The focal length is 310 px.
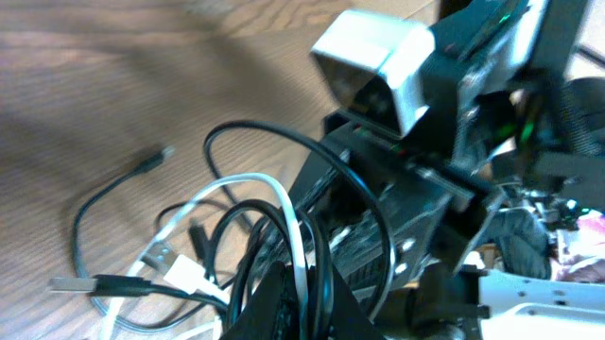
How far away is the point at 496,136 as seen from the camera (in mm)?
191

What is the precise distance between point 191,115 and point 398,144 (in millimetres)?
245

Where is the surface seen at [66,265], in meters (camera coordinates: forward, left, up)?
(0.215, 0.168, -0.067)

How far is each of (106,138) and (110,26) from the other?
4.51 inches

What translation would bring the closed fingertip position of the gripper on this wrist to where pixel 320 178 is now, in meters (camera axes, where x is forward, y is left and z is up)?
(0.056, -0.009, 0.030)

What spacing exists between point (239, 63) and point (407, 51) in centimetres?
34.5

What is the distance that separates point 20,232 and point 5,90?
0.103m

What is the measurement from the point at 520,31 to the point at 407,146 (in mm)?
80

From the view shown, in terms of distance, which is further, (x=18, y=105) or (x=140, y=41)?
(x=140, y=41)

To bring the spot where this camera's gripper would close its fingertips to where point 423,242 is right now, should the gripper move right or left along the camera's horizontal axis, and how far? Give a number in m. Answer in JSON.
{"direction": "right", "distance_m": 0.055}

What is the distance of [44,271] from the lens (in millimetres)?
205

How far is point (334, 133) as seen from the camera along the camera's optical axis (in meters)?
0.168

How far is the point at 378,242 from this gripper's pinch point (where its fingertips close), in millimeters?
47

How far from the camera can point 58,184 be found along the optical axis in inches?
8.83

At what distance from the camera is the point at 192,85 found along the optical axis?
1.118 feet

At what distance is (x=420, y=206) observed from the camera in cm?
13.0

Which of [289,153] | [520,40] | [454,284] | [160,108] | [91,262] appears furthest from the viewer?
[289,153]

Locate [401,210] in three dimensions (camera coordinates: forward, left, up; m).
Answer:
(0.132, -0.041, -0.017)

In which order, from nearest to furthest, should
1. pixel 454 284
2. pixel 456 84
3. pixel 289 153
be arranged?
pixel 456 84 < pixel 454 284 < pixel 289 153

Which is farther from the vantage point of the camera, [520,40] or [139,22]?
[139,22]

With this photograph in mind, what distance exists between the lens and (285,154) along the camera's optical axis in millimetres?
423

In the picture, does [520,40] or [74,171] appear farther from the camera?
[74,171]

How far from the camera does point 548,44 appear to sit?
0.536 ft

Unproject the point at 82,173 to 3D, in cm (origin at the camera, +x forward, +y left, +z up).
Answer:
(23.8, 17.4, -0.2)

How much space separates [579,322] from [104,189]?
1.389 ft

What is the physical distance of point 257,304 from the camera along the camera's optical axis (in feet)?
0.217

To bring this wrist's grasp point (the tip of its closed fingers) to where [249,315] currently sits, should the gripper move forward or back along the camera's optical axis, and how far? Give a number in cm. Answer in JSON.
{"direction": "back", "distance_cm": 3.4}
